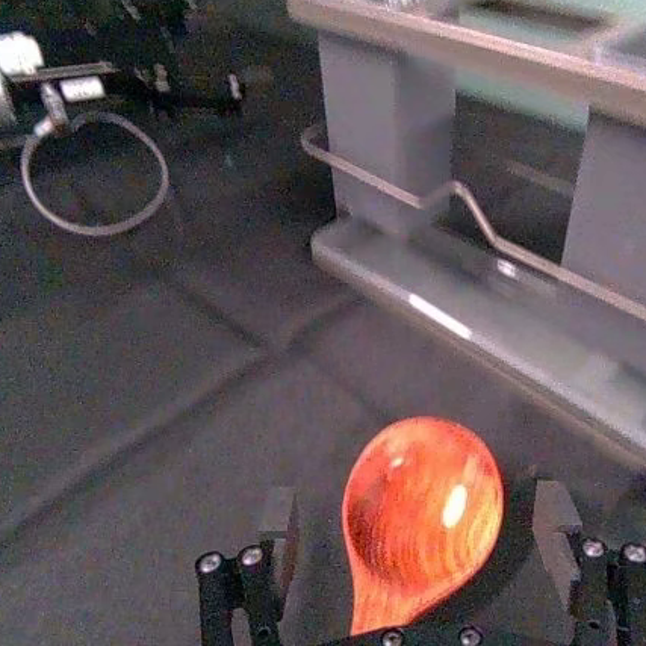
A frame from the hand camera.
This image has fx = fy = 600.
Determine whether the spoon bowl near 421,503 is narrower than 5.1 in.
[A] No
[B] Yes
[B]
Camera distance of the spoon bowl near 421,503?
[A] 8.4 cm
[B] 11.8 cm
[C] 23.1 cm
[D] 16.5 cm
[C]
